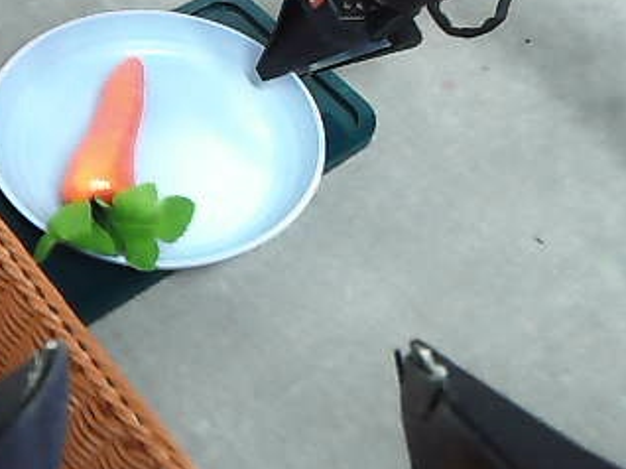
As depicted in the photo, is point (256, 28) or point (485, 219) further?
point (256, 28)

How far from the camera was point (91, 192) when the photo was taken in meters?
0.461

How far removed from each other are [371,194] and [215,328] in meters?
0.144

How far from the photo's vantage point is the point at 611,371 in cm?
53.2

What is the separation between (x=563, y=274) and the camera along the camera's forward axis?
0.566 meters

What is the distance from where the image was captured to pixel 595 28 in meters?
0.720

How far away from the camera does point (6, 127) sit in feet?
1.703

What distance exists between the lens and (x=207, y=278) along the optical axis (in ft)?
1.655

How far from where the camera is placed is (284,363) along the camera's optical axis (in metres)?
0.484

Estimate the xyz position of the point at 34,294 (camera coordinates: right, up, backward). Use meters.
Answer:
(-0.128, -0.028, -0.403)

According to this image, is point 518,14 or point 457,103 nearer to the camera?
point 457,103

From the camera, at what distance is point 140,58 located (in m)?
0.588

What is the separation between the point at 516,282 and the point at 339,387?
13.9cm

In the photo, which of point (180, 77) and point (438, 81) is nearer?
point (180, 77)

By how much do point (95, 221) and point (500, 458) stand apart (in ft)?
1.251

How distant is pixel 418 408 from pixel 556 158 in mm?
526

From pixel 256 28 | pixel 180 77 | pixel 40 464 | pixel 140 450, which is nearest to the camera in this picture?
pixel 40 464

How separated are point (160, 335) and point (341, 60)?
0.208m

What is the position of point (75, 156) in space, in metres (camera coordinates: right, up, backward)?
(-0.133, 0.044, -0.492)

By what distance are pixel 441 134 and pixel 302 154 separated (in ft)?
0.362

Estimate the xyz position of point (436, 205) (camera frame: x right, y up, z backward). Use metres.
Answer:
(0.078, 0.018, -0.576)

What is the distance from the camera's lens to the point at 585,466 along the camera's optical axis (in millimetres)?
97

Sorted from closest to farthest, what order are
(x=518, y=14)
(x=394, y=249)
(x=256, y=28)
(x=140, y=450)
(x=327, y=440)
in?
(x=140, y=450) → (x=327, y=440) → (x=394, y=249) → (x=256, y=28) → (x=518, y=14)
